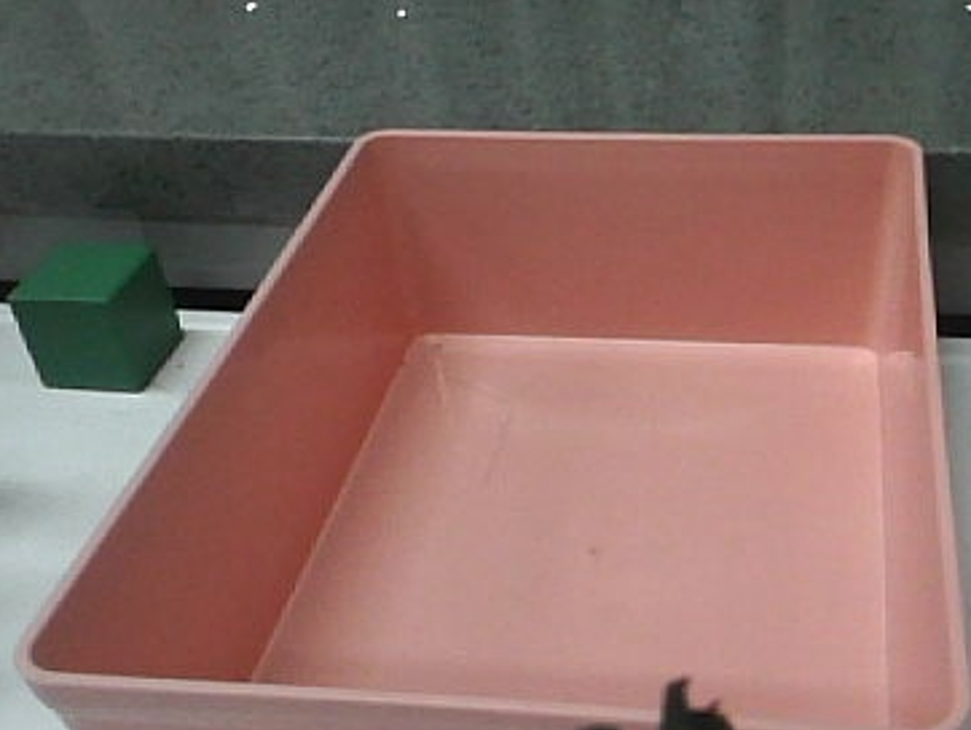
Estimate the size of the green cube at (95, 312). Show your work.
Real size: about 7.2 cm
Edges: (70, 245), (126, 390)
Apparent size = sqrt((126 - 70)^2 + (390 - 245)^2) = 155 px
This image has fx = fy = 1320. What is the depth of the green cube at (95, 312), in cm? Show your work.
Depth = focal length * real size / apparent size = 1320 * 7.2 / 155 = 61.3 cm
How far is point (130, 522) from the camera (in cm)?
38.7
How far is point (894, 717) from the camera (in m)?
0.419
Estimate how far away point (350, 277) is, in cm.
54.8
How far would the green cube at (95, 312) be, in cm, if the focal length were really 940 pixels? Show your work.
Depth = focal length * real size / apparent size = 940 * 7.2 / 155 = 43.7 cm
